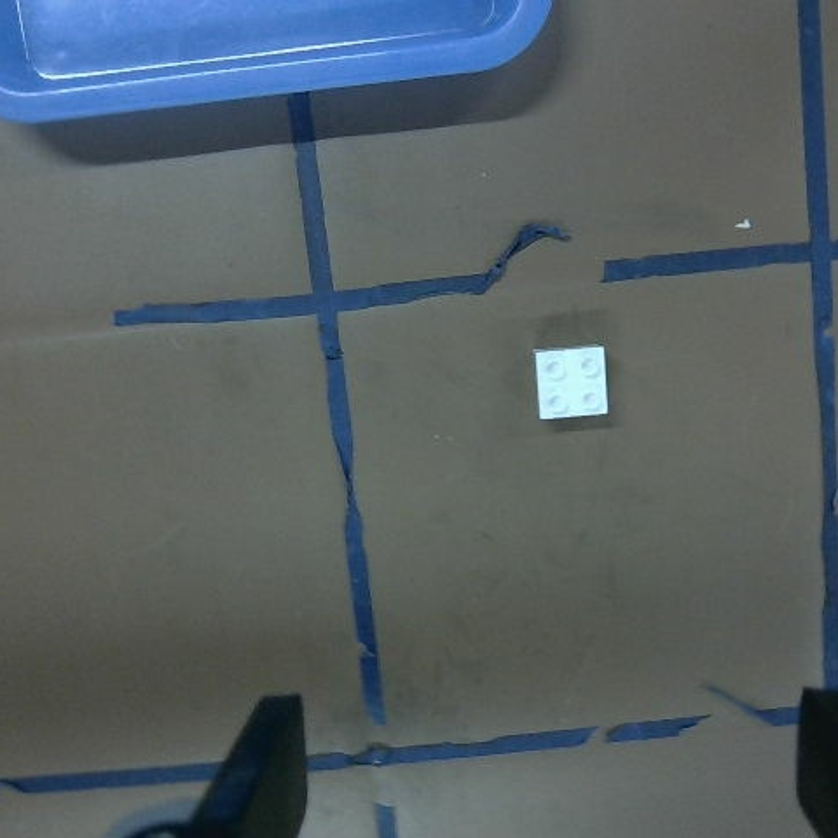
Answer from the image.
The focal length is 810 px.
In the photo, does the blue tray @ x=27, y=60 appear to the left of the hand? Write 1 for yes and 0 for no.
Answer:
1
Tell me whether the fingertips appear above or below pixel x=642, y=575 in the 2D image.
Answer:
Below.
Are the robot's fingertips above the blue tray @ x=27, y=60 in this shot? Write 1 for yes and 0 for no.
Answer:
0.
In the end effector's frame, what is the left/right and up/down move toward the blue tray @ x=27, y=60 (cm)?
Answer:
22.3 cm to the left and 19.8 cm up.
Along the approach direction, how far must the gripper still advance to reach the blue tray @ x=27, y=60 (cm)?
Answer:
23.2 cm.
